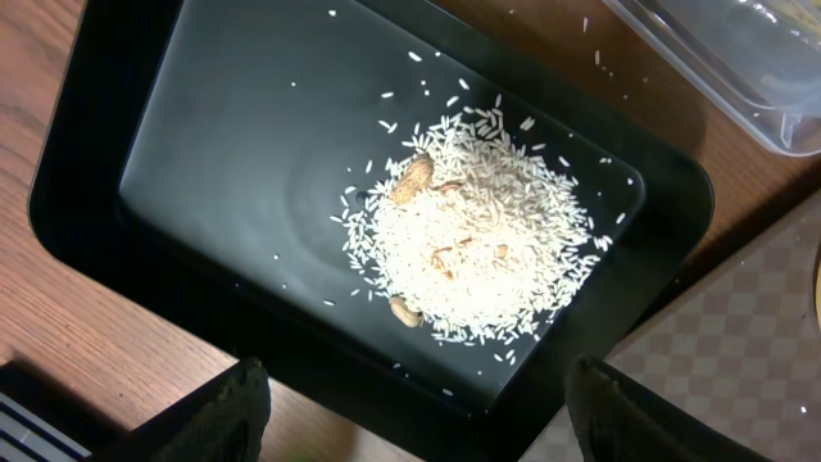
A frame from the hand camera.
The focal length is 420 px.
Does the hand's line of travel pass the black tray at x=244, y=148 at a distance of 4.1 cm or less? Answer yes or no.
no

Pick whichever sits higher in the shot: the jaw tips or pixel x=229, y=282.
pixel x=229, y=282

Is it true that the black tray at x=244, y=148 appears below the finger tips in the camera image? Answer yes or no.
no

